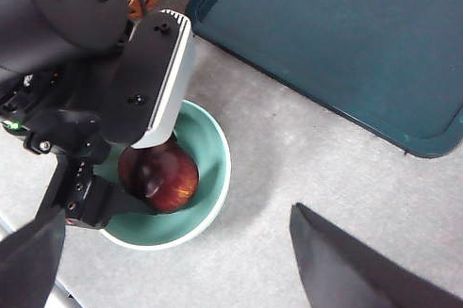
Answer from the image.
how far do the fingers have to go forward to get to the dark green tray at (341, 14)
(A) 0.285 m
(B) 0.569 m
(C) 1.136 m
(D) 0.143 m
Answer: A
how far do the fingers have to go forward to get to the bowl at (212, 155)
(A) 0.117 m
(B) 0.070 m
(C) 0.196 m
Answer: C
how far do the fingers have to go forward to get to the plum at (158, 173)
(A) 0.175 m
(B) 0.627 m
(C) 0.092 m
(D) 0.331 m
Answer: A
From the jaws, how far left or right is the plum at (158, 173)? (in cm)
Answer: 1.5 cm to the left
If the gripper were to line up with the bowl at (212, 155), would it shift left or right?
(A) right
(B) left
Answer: A
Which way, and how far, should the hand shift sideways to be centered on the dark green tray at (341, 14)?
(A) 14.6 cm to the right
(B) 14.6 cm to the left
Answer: A
